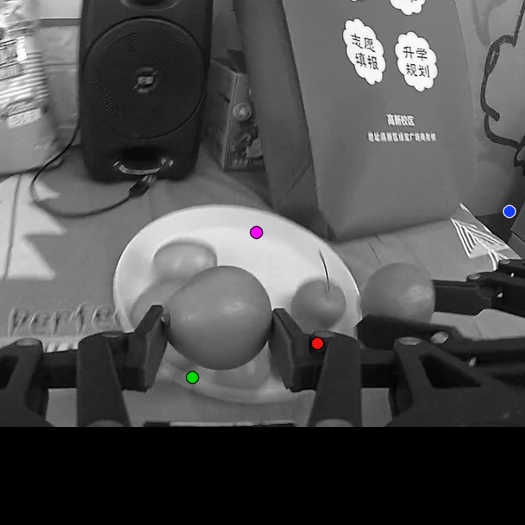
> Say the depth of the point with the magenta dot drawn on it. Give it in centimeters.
35.3
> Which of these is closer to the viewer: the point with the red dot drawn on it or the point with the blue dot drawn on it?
point with the red dot drawn on it
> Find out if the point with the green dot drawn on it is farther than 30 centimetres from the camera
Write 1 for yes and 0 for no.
0
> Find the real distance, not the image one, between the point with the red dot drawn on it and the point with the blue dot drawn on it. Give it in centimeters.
128.3
